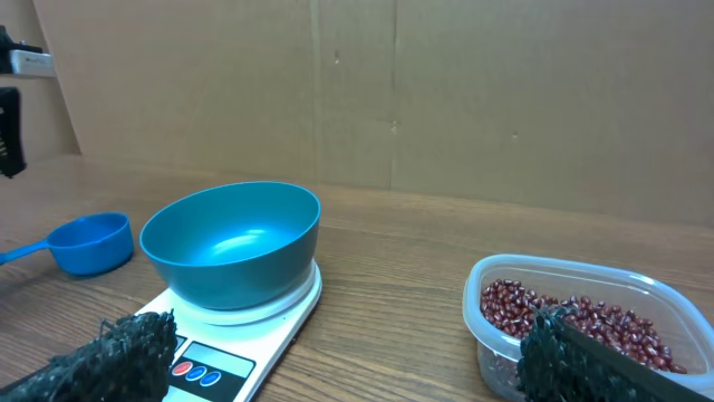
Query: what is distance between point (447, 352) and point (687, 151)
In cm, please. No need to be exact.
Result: About 45 centimetres.
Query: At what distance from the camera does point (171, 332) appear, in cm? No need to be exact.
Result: About 9 centimetres.
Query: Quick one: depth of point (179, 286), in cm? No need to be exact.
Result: About 30 centimetres.
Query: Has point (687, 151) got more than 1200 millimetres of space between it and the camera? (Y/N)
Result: N.
